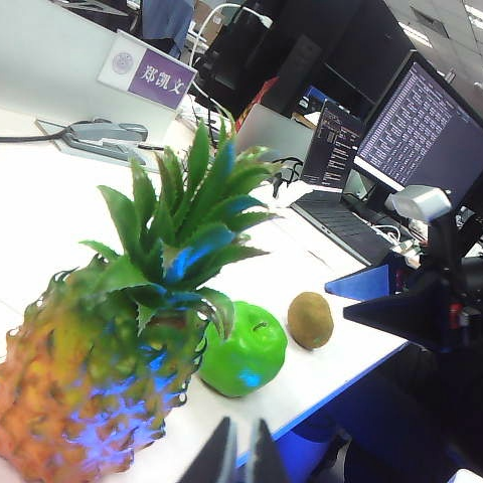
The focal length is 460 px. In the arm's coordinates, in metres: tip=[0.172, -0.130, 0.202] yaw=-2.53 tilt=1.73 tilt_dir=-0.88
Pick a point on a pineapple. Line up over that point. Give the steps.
Pineapple: pixel (88, 371)
Going straight down, the gripper lands: below the picture
Offset right in the picture: about -0.047 m
Offset up in the picture: about 0.105 m
Picture right, in the arm's axes = (cos(yaw), sin(yaw)) = (cos(-2.53), sin(-2.53)) = (-0.819, -0.574)
Picture up, in the arm's axes = (-sin(yaw), cos(yaw)) = (0.574, -0.819)
Move = offset right * picture right + offset up * picture up = -0.047 * (-0.819, -0.574) + 0.105 * (0.574, -0.819) = (0.099, -0.059) m
New position = tip + move = (0.172, -0.130) + (0.099, -0.059) = (0.271, -0.189) m
Length of the move = sqrt(0.099^2 + (-0.059)^2) = 0.115 m
Lined up before the move (within 0.02 m)? 0.115 >= 0.02, so no
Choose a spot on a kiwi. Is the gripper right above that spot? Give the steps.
Kiwi: pixel (311, 320)
Going straight down, the gripper lands: below the picture
Offset right in the picture: about 0.120 m
Offset up in the picture: about 0.402 m
Picture right, in the arm's axes = (cos(yaw), sin(yaw)) = (cos(-2.53), sin(-2.53)) = (-0.819, -0.574)
Picture up, in the arm's axes = (-sin(yaw), cos(yaw)) = (0.574, -0.819)
Move = offset right * picture right + offset up * picture up = 0.120 * (-0.819, -0.574) + 0.402 * (0.574, -0.819) = (0.132, -0.398) m
New position = tip + move = (0.172, -0.130) + (0.132, -0.398) = (0.304, -0.528) m
Length of the move = sqrt(0.132^2 + (-0.398)^2) = 0.419 m
Lined up (within 0.02 m)? 0.419 >= 0.02, so no
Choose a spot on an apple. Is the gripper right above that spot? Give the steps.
Apple: pixel (245, 348)
Going straight down, the gripper lands: below the picture
Offset right in the picture: about 0.040 m
Offset up in the picture: about 0.255 m
Picture right, in the arm's axes = (cos(yaw), sin(yaw)) = (cos(-2.53), sin(-2.53)) = (-0.819, -0.574)
Picture up, in the arm's axes = (-sin(yaw), cos(yaw)) = (0.574, -0.819)
Move = offset right * picture right + offset up * picture up = 0.040 * (-0.819, -0.574) + 0.255 * (0.574, -0.819) = (0.114, -0.232) m
New position = tip + move = (0.172, -0.130) + (0.114, -0.232) = (0.286, -0.362) m
Length of the move = sqrt(0.114^2 + (-0.232)^2) = 0.258 m
Lined up (within 0.02 m)? 0.258 >= 0.02, so no
